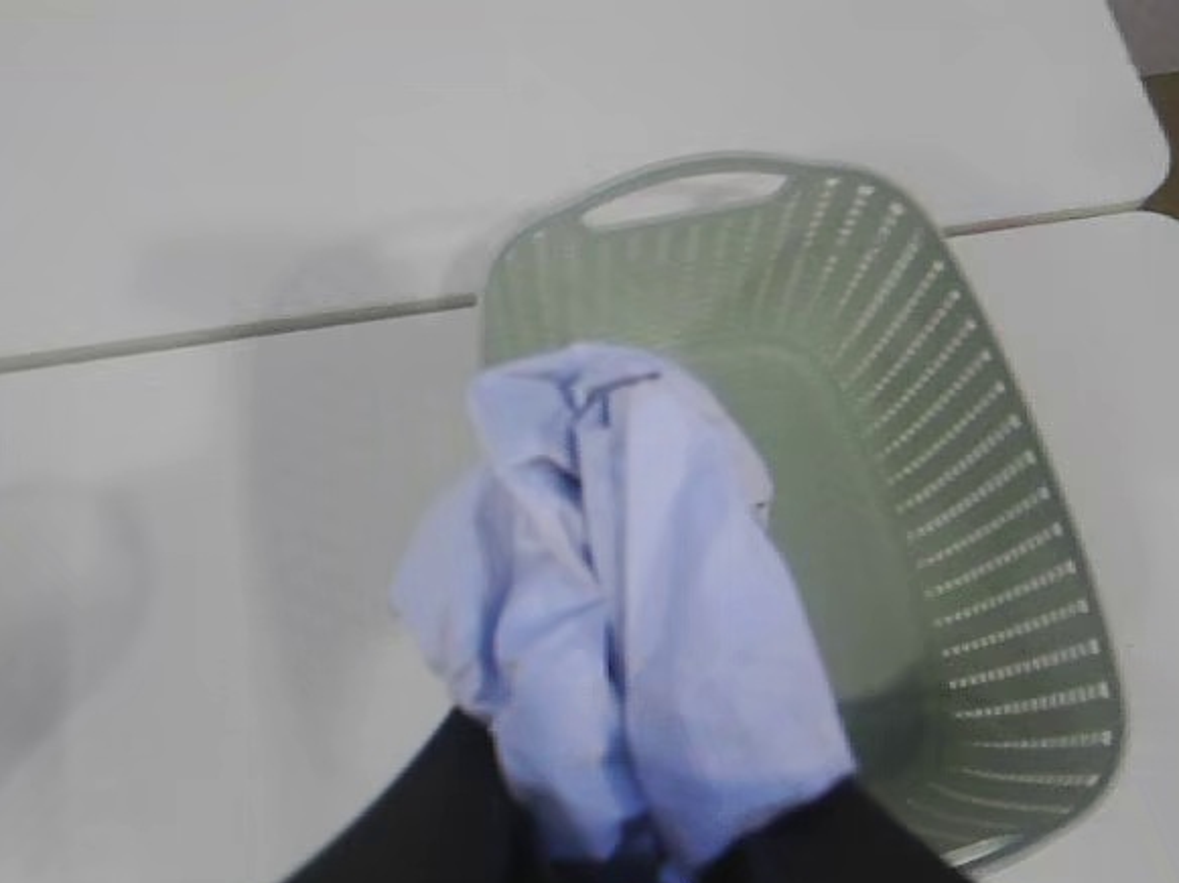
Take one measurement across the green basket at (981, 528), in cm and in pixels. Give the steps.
Physical size ~ 20.9 cm
Edges: (608, 184), (1123, 748)
Size in the image = sqrt((1123 - 608)**2 + (748 - 184)**2) = 764 px
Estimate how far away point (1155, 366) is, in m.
0.403
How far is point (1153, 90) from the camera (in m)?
1.352
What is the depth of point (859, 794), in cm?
8.2
